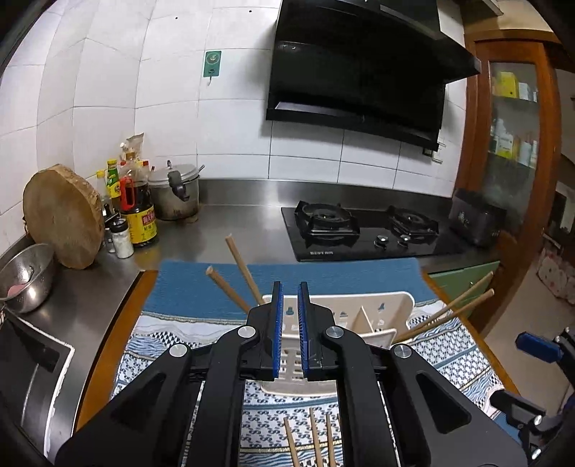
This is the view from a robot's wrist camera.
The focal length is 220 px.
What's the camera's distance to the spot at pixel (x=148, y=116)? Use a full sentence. The distance from the camera to the spot at pixel (x=148, y=116) is 0.752 m.
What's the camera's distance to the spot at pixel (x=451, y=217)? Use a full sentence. The distance from the camera to the spot at pixel (x=451, y=217) is 0.941 m.
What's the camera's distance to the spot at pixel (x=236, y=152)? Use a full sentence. The distance from the camera to the spot at pixel (x=236, y=152) is 0.907 m.
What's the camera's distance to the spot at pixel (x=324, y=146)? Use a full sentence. The distance from the camera to the spot at pixel (x=324, y=146) is 0.951 m.
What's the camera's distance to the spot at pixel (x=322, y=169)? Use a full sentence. The distance from the camera to the spot at pixel (x=322, y=169) is 0.999 m.
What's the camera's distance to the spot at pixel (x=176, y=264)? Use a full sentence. The distance from the camera to the spot at pixel (x=176, y=264) is 0.483 m.
